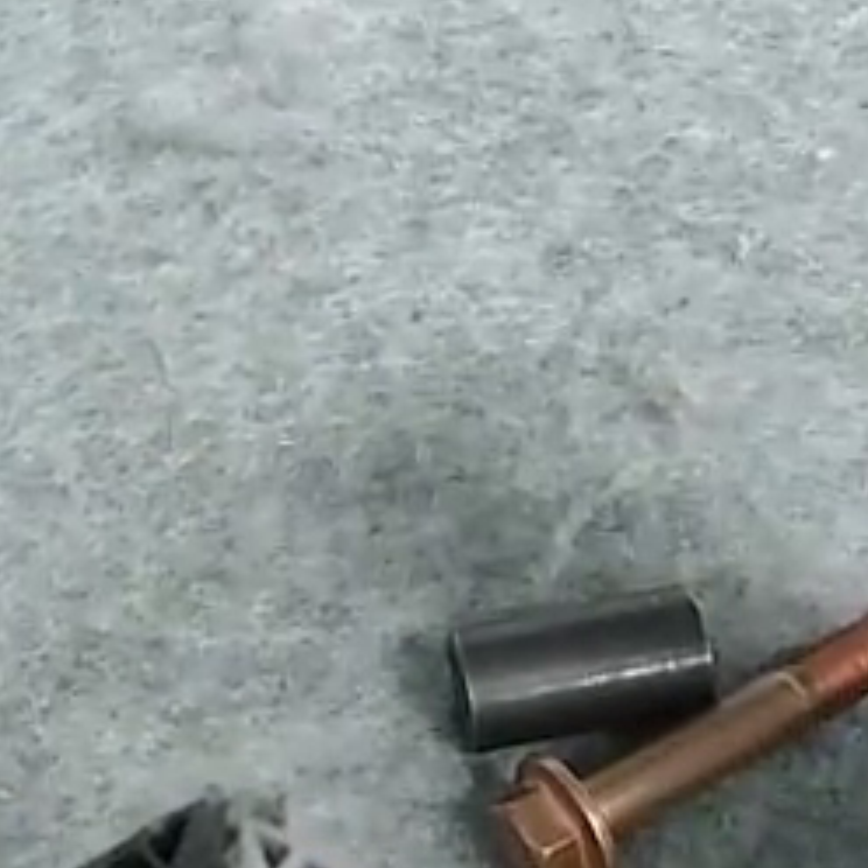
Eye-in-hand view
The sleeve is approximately 17 millimeters in width.
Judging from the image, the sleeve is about 34 millimeters long.
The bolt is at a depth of 203 millimeters.
